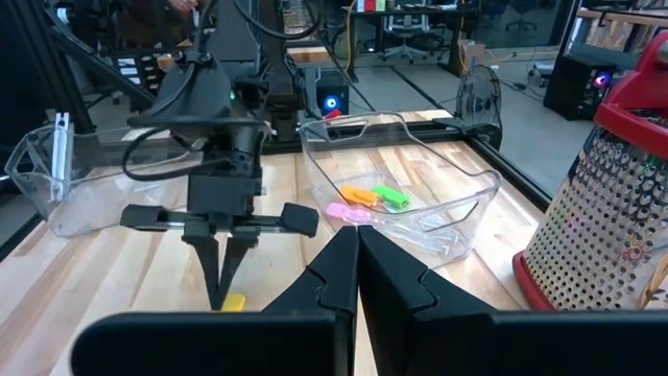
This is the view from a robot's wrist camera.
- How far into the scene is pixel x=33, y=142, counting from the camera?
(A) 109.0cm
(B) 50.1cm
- B
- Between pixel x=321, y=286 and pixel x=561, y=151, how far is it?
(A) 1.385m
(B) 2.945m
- B
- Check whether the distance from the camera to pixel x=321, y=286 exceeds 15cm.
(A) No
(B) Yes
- A
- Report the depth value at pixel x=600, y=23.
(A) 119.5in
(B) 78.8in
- A
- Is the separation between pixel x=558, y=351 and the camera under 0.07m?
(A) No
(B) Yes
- B
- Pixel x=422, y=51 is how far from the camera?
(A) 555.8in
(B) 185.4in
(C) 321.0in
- B
